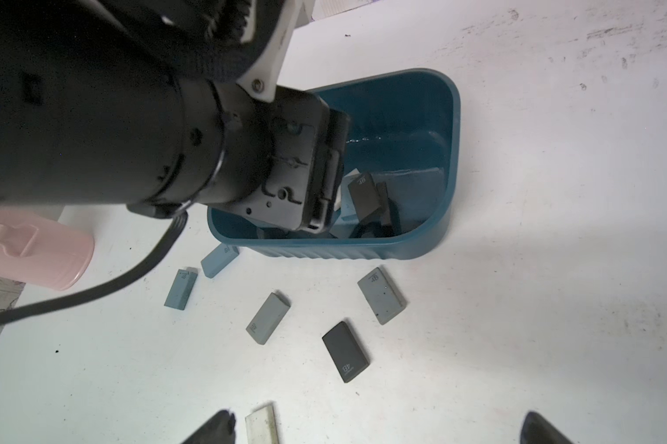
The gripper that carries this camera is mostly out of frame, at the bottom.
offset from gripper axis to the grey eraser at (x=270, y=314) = 11 centimeters left / 9 centimeters down
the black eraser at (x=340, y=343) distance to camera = 27 centimeters
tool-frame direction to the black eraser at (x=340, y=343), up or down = down
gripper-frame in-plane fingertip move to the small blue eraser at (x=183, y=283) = 23 centimeters left / 9 centimeters down
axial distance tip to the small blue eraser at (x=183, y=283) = 24 centimeters
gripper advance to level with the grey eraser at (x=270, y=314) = 18 centimeters
